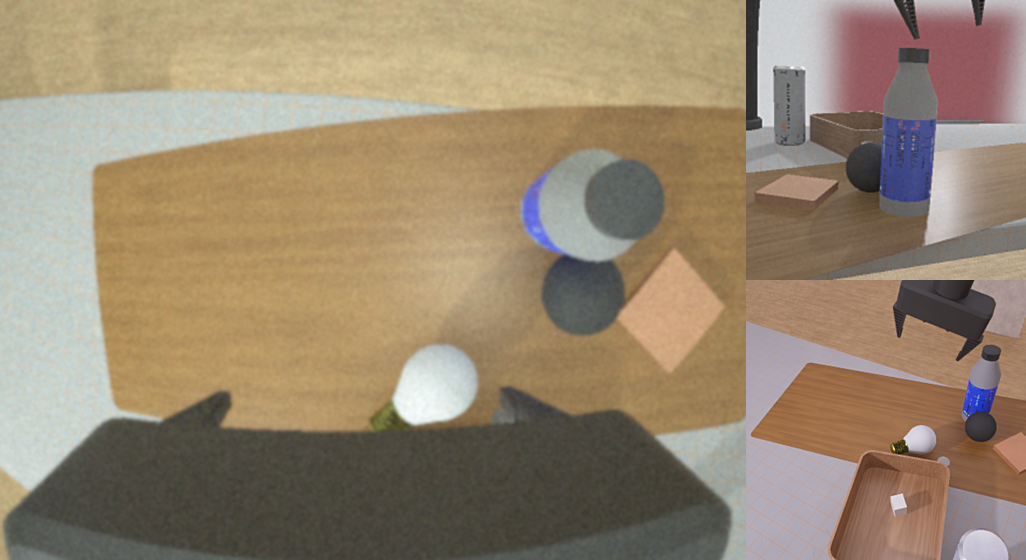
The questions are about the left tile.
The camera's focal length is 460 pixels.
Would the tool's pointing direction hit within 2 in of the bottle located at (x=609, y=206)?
no
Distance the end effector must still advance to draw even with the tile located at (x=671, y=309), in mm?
Around 126 mm to go.
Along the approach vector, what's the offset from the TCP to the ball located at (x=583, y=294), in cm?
Roughly 10.3 cm ahead of the tips.
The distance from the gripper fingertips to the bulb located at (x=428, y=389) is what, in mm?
Approximately 142 mm.
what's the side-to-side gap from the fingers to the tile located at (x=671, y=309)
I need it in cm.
Looks like 21.9 cm right.
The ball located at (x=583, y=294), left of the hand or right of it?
Looks like right.
